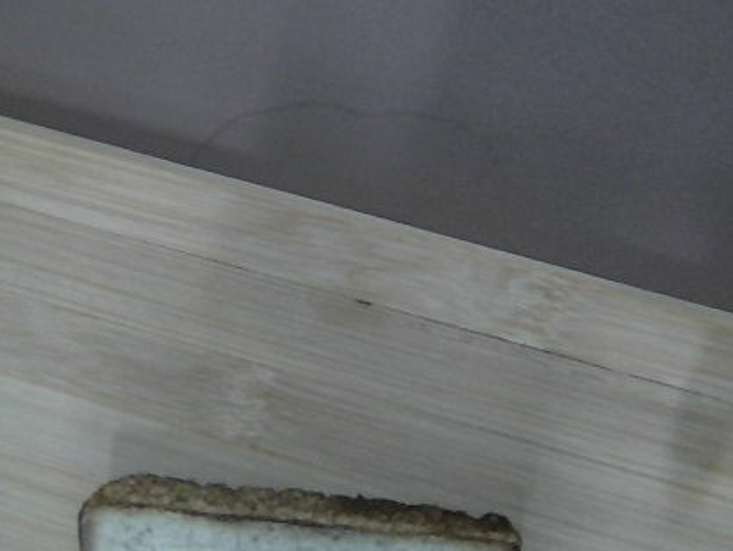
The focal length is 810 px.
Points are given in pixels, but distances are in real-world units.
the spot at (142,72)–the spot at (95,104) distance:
1.6 centimeters
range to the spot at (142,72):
21.5 centimeters
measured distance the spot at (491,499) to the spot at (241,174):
10.5 centimeters
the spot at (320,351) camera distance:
20.1 centimeters
